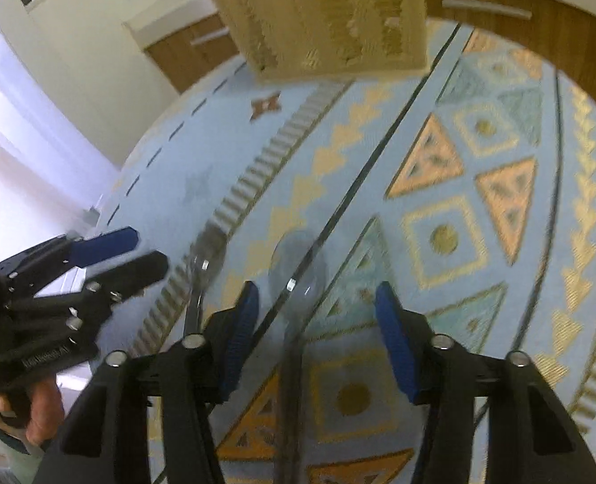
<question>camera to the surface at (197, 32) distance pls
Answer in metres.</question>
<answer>about 0.403 metres</answer>
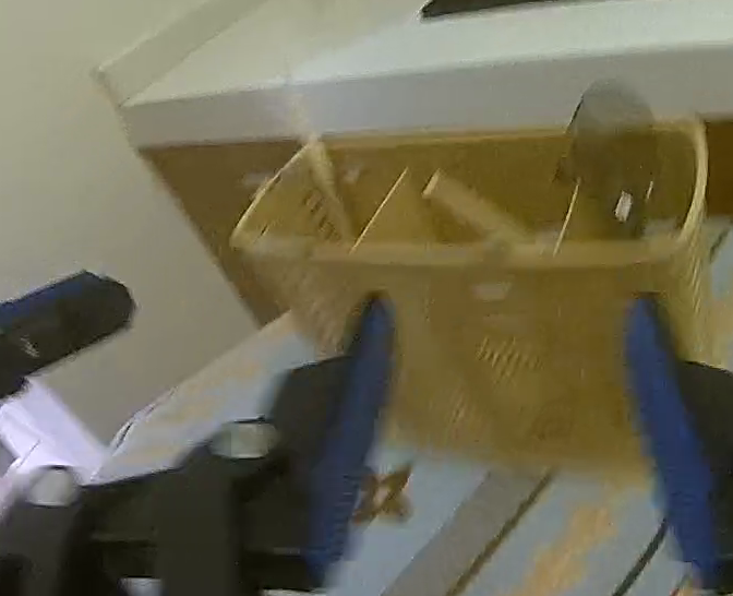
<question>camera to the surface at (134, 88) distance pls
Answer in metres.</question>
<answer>about 0.671 metres</answer>
